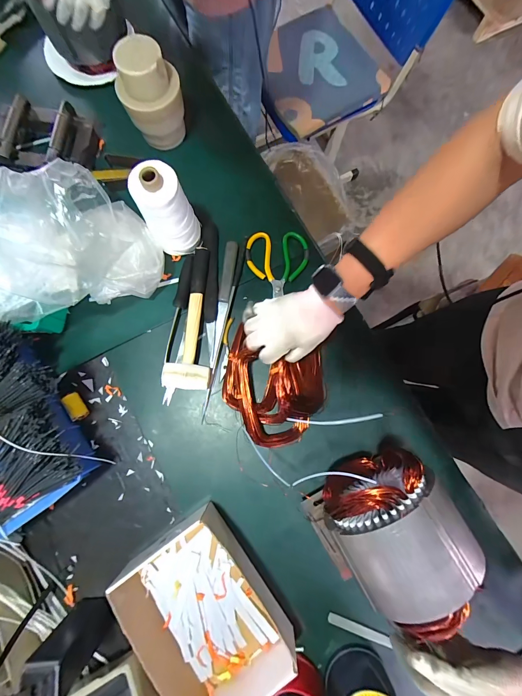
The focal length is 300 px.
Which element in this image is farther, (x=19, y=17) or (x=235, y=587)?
(x=19, y=17)

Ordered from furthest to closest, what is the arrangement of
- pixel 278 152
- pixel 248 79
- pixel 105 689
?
pixel 278 152 → pixel 248 79 → pixel 105 689

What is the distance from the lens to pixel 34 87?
70.6cm

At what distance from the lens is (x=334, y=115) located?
1.02 meters

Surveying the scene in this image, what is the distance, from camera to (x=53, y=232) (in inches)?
14.89

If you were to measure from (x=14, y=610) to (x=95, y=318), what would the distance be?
473 mm

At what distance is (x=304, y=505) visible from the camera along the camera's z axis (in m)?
0.50

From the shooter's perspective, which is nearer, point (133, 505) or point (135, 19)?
point (133, 505)

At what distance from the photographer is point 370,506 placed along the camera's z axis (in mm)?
346

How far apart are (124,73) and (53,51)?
0.30 meters

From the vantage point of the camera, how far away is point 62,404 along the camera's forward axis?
1.739 feet

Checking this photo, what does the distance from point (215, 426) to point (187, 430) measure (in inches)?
2.09

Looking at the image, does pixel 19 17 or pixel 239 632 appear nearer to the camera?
pixel 239 632

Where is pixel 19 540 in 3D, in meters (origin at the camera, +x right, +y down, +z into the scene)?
(-0.418, 0.332, 0.517)

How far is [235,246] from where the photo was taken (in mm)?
578

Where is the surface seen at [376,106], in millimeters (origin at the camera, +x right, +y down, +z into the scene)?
(408, -855, 1060)

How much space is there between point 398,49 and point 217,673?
5.720ft

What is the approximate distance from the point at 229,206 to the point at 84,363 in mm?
422

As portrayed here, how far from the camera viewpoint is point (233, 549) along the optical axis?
0.45m

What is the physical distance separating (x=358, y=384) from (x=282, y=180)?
0.88 m

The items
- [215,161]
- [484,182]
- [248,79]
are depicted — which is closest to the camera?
[484,182]

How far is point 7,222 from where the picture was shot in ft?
1.32

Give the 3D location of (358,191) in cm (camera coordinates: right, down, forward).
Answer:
(49.1, -78.9, 150.6)
